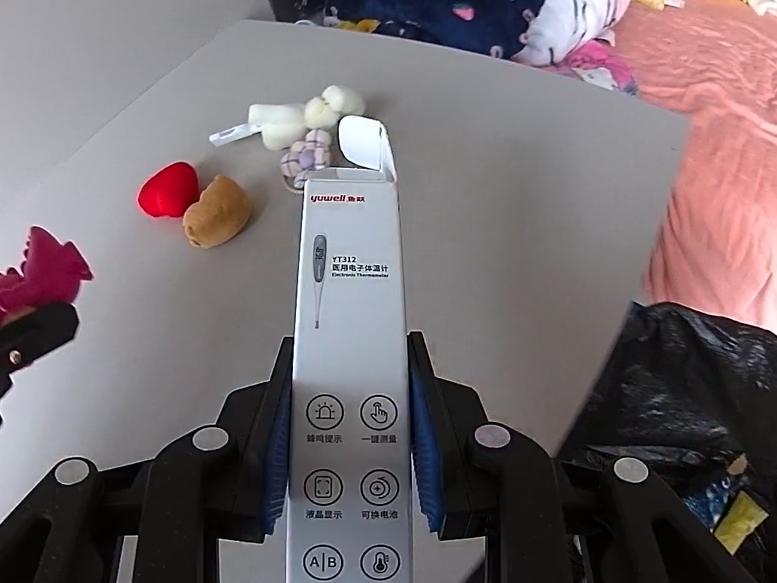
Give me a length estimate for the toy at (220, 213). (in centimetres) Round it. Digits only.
5

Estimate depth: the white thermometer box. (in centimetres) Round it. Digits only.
9

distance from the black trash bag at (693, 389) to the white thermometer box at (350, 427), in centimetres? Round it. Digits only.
34

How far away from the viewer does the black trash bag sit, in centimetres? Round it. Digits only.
28

